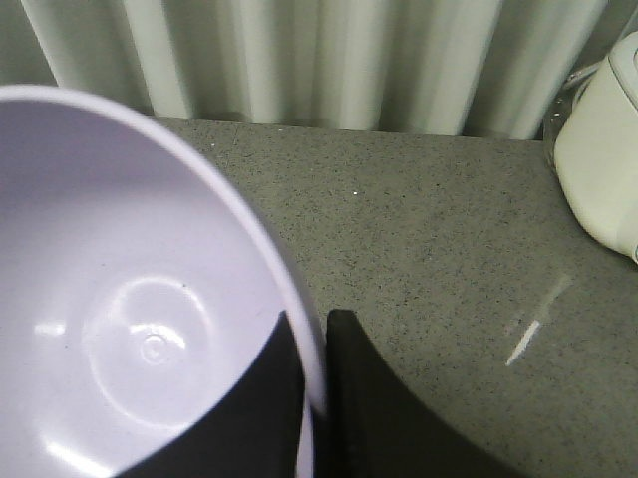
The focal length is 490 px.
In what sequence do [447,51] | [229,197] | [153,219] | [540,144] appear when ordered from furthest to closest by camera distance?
1. [540,144]
2. [447,51]
3. [153,219]
4. [229,197]

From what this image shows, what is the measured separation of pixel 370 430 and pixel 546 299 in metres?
0.516

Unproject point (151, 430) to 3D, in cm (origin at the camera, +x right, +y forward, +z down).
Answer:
(-5.3, 15.8, 6.6)

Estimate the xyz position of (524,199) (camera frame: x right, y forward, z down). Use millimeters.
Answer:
(255, 616, -28)

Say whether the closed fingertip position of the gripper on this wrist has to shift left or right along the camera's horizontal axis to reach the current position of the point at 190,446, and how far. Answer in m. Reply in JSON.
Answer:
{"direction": "left", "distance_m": 0.017}

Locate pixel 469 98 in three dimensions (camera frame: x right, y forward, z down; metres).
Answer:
(0.194, 0.643, -0.161)

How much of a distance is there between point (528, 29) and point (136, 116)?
613 millimetres

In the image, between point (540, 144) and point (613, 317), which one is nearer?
point (613, 317)

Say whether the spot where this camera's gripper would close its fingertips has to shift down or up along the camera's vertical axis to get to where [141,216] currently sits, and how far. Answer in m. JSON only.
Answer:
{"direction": "up", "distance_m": 0.032}

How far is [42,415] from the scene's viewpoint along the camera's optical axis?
0.507 feet

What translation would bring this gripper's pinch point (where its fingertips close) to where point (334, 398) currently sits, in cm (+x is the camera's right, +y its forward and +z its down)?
(0.3, -2.6, 0.4)

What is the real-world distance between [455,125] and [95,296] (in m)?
0.597

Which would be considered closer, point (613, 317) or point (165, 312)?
point (165, 312)

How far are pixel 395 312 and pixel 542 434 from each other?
0.168 m

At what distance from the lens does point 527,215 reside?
60.0 centimetres

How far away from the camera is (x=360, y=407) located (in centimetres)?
7.6

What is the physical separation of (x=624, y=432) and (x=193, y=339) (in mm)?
447

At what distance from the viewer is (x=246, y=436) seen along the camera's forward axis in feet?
0.221

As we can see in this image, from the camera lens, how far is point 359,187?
621 millimetres

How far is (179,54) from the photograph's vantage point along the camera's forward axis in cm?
61.7

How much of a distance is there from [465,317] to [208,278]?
40.9 cm

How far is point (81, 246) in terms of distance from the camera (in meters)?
0.160

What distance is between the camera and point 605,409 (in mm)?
455

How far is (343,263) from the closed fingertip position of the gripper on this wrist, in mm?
430

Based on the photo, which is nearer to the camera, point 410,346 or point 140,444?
point 140,444

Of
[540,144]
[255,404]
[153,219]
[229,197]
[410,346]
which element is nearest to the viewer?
[255,404]

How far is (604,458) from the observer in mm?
428
